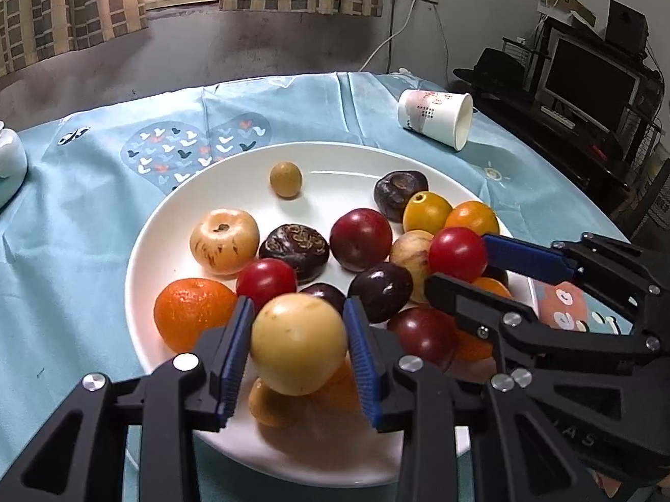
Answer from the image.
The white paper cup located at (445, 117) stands 0.05 meters high.
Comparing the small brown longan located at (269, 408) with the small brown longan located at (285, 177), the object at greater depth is the small brown longan located at (285, 177).
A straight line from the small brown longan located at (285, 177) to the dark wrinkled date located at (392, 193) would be 0.08 meters long.
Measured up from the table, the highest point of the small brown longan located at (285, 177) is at 0.02 meters.
